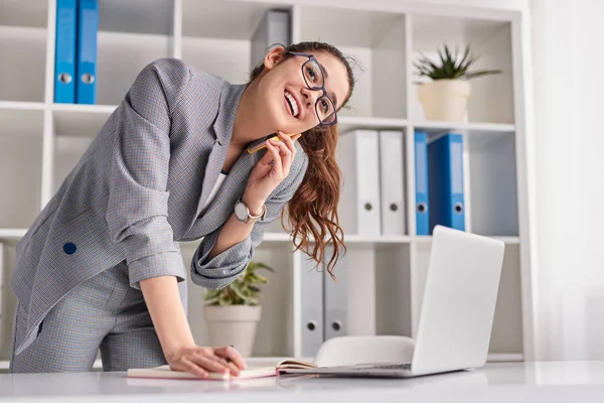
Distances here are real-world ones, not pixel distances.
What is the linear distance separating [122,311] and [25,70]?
4.69ft

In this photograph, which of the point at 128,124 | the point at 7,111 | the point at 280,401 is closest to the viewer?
the point at 280,401

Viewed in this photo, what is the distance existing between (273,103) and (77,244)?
0.43m

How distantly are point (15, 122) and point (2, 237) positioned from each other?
405mm

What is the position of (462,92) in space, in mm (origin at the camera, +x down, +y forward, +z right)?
(-387, 2611, 569)

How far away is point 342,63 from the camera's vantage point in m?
1.44

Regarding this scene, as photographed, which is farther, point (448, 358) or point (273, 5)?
point (273, 5)

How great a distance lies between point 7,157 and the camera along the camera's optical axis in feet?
8.25

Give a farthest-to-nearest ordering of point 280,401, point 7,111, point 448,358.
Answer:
point 7,111 → point 448,358 → point 280,401

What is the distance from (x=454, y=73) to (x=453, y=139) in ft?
0.83

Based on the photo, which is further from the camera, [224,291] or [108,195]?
[224,291]

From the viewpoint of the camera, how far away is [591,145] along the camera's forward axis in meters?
2.52

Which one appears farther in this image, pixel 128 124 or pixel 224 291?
pixel 224 291

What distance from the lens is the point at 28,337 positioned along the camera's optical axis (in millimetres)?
1330

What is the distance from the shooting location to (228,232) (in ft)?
4.66

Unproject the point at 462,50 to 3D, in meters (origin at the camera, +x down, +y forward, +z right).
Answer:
(-0.59, 2.88, 0.63)

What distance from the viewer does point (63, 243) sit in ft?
4.32

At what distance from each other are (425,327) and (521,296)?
5.96 ft

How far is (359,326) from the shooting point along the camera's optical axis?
2658 millimetres

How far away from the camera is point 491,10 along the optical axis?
263 centimetres

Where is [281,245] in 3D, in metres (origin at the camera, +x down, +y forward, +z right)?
(0.15, 2.52, -0.07)

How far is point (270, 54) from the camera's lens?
1.47 metres

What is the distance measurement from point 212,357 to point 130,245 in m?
0.27
